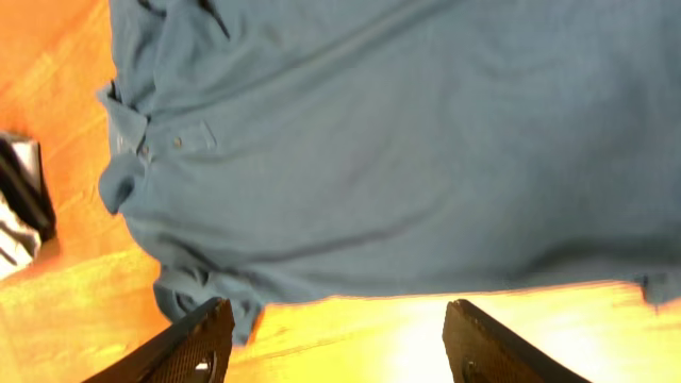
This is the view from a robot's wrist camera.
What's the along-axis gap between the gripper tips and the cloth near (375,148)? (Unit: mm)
That'd be 270 mm.
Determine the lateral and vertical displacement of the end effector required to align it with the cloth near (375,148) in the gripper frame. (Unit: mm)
The gripper should go 37 mm right and 38 mm down.
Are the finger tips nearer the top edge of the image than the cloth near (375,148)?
No.
